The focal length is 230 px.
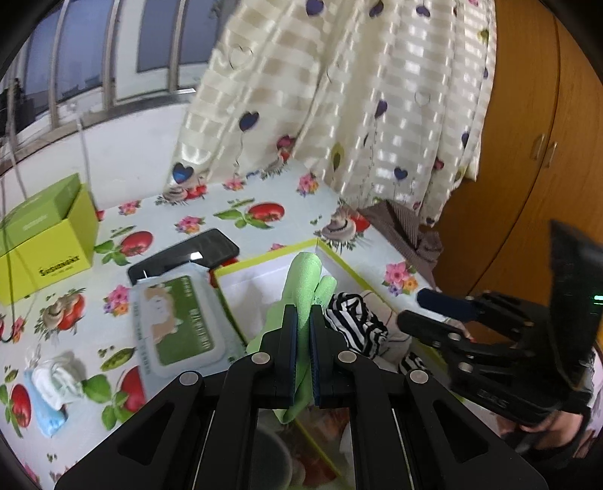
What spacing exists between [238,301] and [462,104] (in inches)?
33.23

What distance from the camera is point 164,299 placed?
177 mm

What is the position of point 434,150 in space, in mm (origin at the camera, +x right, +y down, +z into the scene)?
(438, -332, 608)

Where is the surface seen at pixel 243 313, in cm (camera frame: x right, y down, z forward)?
(-6.4, 7.0, 25.5)

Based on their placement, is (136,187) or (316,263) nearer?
(316,263)

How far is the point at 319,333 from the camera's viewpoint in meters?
0.094

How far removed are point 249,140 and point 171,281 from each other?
0.347 meters

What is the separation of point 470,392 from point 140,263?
375mm

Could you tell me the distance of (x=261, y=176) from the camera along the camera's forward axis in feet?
1.691

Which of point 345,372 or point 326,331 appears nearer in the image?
point 345,372

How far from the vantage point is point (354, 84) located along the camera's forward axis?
0.430 meters

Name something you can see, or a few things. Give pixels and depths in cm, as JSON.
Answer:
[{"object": "green cloth", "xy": [307, 279], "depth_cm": 13.3}]

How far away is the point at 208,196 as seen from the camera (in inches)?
17.79

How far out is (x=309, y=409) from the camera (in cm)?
16.1

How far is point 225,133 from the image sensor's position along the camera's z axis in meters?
0.383

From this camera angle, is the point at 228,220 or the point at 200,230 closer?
the point at 200,230

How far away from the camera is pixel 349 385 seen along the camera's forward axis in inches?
2.66

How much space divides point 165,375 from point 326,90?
53.2 cm
